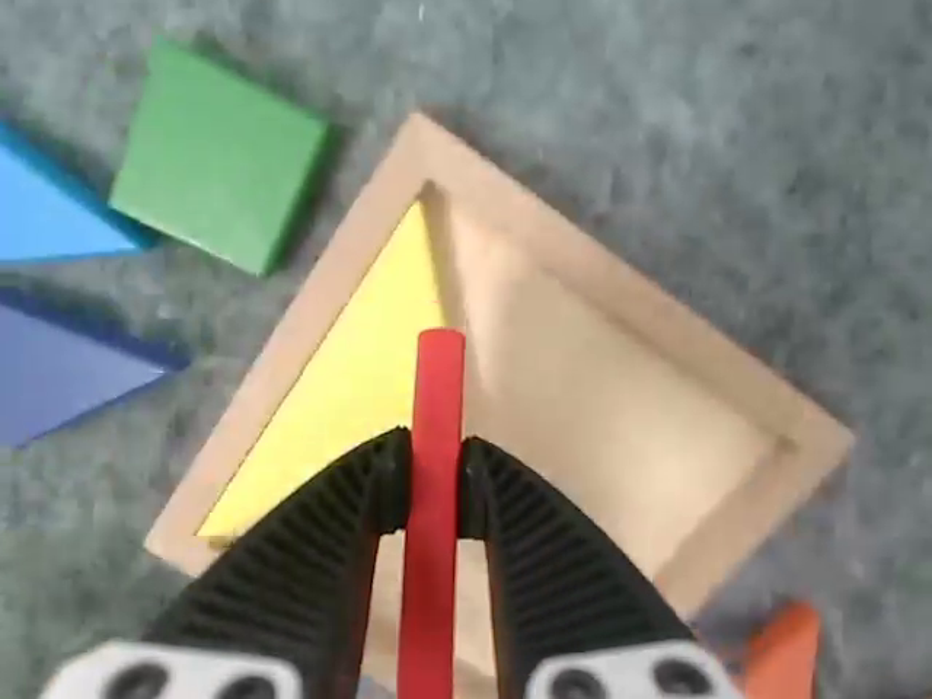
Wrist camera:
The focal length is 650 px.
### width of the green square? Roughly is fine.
Something like 36 mm.

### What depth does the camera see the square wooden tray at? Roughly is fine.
I'd estimate 160 mm.

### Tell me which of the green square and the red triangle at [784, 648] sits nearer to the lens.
The closer one is the green square.

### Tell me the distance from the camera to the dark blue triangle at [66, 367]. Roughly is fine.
I'd say 151 mm.

